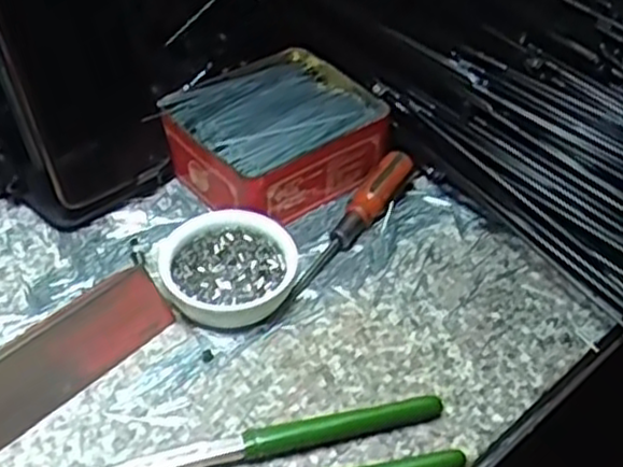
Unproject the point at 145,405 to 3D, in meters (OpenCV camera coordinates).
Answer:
(-0.081, 0.084, 0.399)

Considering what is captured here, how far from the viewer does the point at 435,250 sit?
49.1cm

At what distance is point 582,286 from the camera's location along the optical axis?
1.520 feet

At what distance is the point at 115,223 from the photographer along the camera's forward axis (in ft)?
1.625

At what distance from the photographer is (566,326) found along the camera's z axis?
44.7 cm

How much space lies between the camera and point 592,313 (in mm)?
454

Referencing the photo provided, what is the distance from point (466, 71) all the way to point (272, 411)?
0.822 ft

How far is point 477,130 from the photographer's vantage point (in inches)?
19.63

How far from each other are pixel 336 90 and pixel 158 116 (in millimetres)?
123

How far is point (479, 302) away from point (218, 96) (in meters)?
0.213

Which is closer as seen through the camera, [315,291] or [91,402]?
[91,402]

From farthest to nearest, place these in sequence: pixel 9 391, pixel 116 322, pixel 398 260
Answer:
pixel 398 260 > pixel 116 322 > pixel 9 391

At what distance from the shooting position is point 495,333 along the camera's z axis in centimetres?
44.5

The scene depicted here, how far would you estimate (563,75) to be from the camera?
488 mm

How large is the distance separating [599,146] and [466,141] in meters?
0.080

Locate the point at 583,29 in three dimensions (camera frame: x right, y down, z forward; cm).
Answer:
(17.3, -13.0, 50.6)

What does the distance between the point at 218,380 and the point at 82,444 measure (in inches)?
2.82

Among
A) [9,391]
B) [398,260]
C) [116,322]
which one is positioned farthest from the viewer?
[398,260]

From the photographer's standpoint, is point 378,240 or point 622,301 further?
point 378,240

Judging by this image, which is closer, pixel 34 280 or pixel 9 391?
pixel 9 391

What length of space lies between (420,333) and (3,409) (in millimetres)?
213

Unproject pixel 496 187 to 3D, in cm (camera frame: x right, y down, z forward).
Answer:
(11.4, -2.8, 49.0)

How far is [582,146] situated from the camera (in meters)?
0.477
